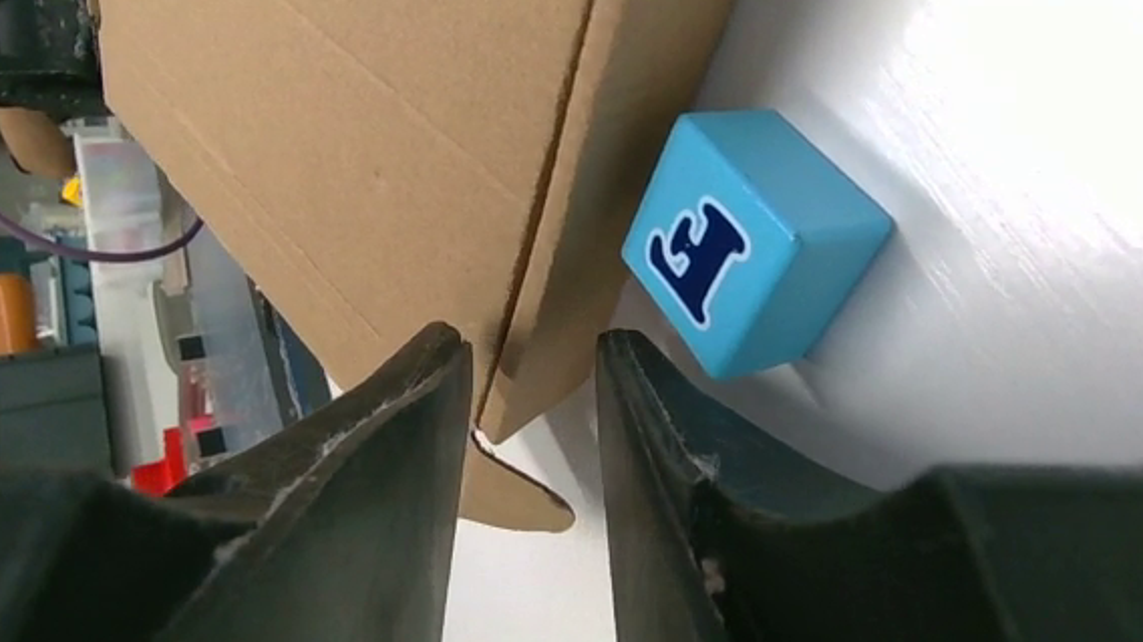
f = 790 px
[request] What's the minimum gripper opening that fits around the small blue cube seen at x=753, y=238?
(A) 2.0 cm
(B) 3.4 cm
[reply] B
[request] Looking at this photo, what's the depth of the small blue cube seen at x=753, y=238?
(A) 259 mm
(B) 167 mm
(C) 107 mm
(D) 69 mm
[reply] C
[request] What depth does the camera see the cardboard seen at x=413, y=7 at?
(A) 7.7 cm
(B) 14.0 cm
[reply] B
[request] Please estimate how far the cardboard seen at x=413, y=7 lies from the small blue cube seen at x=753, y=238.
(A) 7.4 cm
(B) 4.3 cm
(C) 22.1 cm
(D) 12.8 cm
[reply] A
